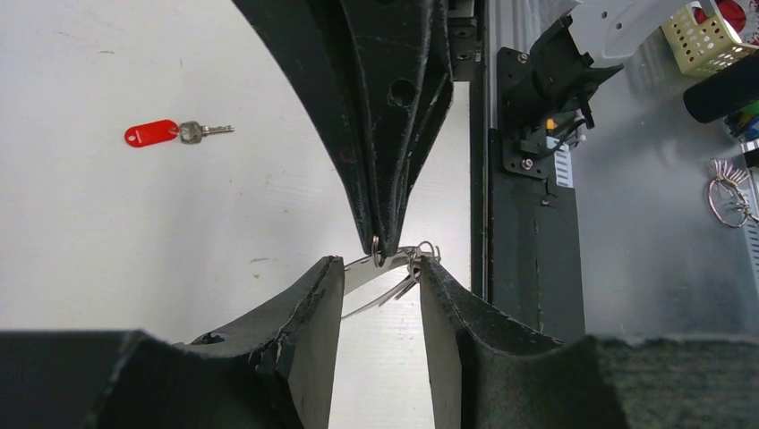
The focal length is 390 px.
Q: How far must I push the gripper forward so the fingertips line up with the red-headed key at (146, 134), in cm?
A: 22.5
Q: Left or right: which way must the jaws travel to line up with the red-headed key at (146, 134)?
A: left
